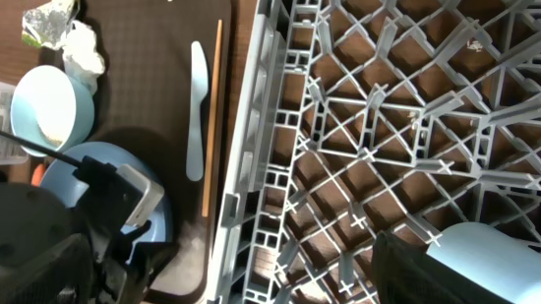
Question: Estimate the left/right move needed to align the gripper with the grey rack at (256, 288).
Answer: right: 2.2 cm

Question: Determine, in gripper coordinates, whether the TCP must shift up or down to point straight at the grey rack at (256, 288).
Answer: down

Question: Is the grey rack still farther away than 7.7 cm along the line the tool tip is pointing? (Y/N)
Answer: Y

